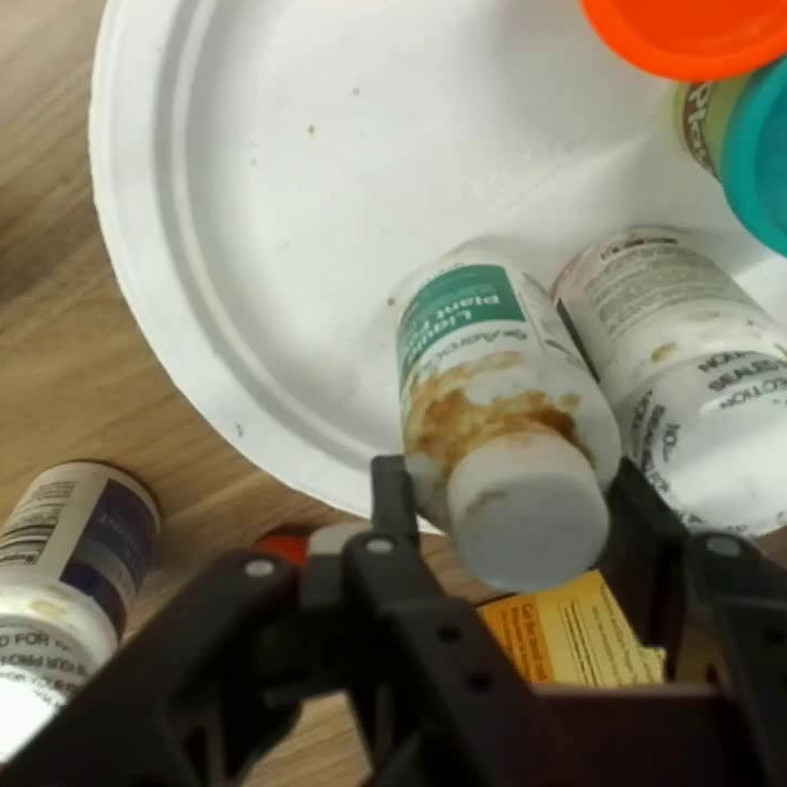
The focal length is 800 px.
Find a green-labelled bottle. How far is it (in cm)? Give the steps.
Position in the image: (492, 361)
Endpoints: (411, 473), (592, 373)
Span in the image = sqrt((592 - 411)^2 + (473 - 373)^2) = 207 px
Real span: about 4.1 cm
Distance = focal length * real span / span in the image = 800 * 4.1 / 207 = 15.8 cm
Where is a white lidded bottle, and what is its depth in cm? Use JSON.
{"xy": [678, 339], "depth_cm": 16.6}
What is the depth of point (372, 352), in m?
0.24
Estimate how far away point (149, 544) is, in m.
0.26
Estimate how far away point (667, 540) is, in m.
0.13
